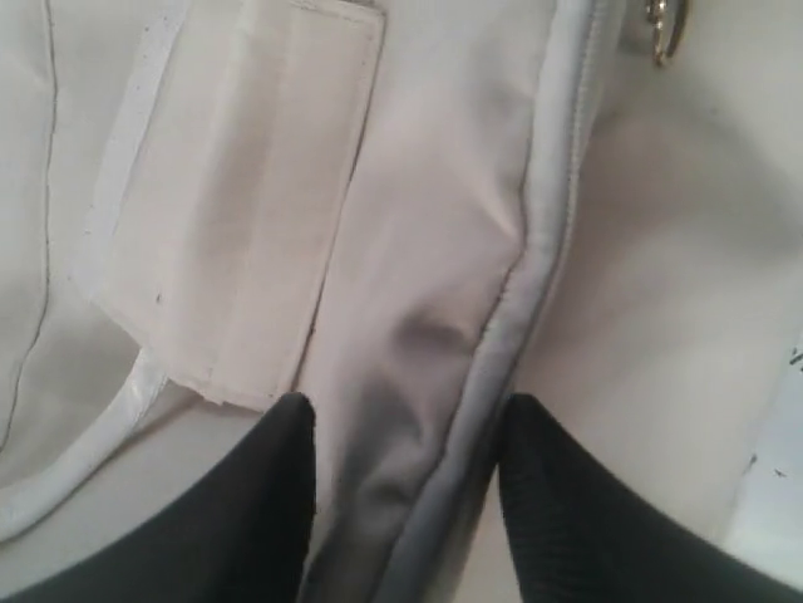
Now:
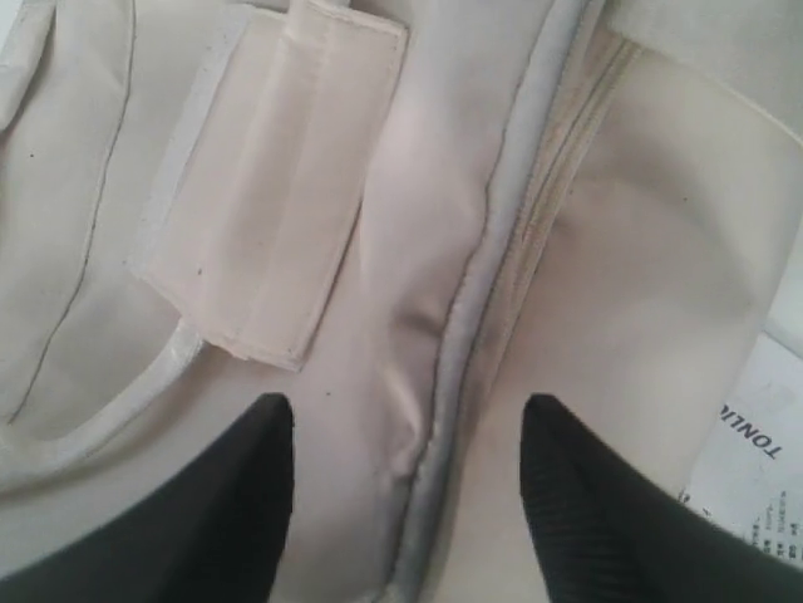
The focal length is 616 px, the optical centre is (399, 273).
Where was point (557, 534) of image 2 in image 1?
on the gripper
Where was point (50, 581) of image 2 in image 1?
on the gripper
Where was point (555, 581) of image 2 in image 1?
on the gripper
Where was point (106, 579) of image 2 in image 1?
on the gripper
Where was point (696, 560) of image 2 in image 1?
on the gripper
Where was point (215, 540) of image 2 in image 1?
on the gripper
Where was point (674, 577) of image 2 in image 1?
on the gripper
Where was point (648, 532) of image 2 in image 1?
on the gripper
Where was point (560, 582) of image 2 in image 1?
on the gripper
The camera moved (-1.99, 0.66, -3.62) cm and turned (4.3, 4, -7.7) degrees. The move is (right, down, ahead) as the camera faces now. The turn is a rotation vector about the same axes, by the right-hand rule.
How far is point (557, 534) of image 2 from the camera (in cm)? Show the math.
In image 1: it moves with the camera, so can't triangulate
Estimated depth ≈ 9.6 cm
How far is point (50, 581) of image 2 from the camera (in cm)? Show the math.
In image 1: it moves with the camera, so can't triangulate
Estimated depth ≈ 6.2 cm
